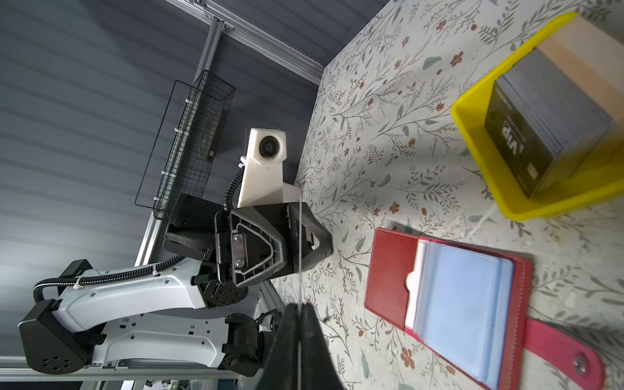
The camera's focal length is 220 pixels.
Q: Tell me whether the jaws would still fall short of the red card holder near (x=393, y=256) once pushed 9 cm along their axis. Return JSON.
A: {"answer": true}
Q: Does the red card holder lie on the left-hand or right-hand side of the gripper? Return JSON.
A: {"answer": "right"}
